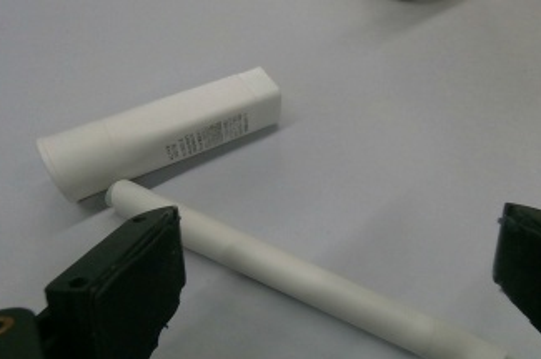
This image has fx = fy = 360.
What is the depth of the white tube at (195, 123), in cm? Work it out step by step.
Actual span: about 8.8 cm
Opposite edges: (49, 172), (280, 96)
Apparent span = sqrt((280 - 49)^2 + (172 - 96)^2) = 243 px
Depth = focal length * actual span / apparent span = 360 * 8.8 / 243 = 13.0 cm
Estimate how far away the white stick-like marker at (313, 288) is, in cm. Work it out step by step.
Actual span: about 1.2 cm
Opposite edges: (307, 303), (322, 270)
Apparent span = sqrt((322 - 307)^2 + (303 - 270)^2) = 36 px
Depth = focal length * actual span / apparent span = 360 * 1.2 / 36 = 12.0 cm
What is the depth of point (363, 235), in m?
0.139
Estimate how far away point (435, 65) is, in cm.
19.7
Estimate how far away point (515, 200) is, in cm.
15.3
